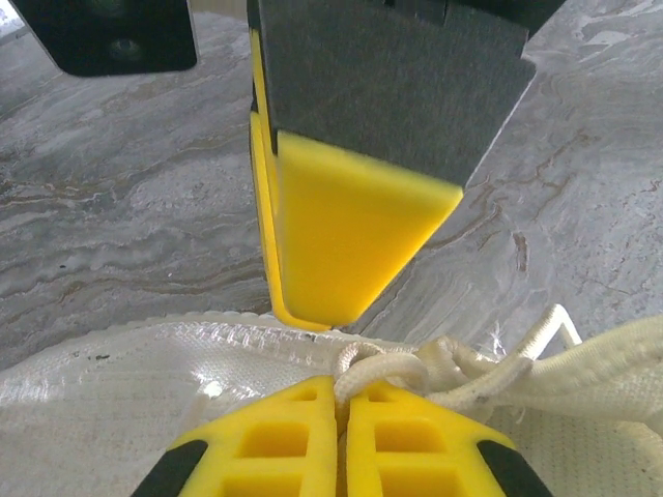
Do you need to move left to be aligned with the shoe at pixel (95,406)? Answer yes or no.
yes
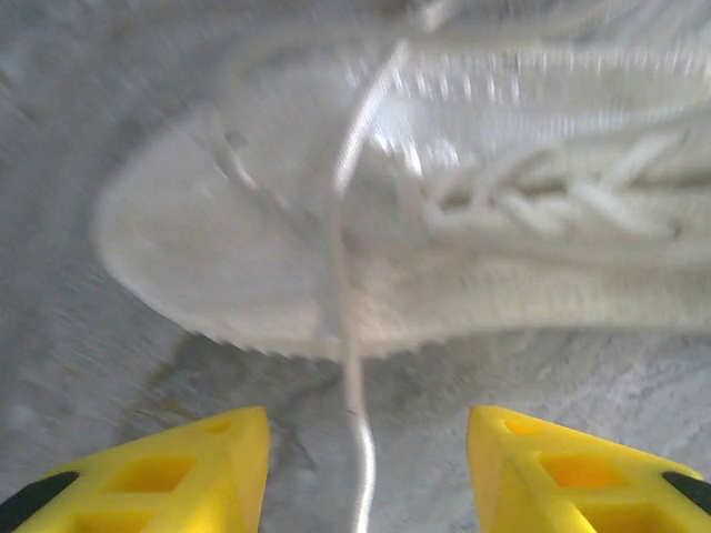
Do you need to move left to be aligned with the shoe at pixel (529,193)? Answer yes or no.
no
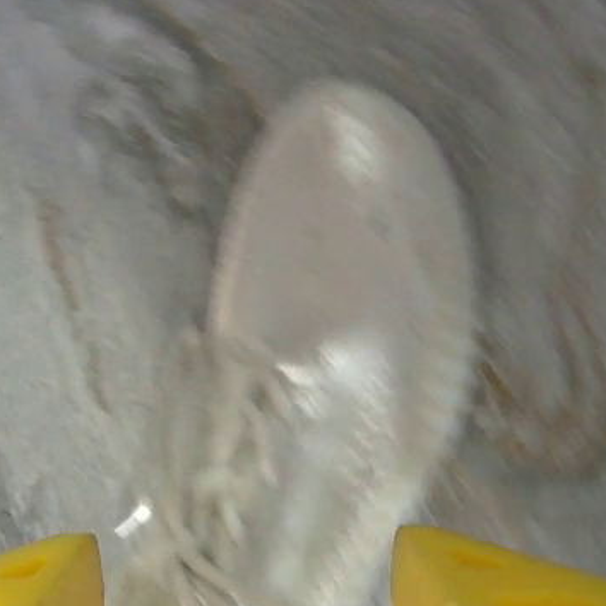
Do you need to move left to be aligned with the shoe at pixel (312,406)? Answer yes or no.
no
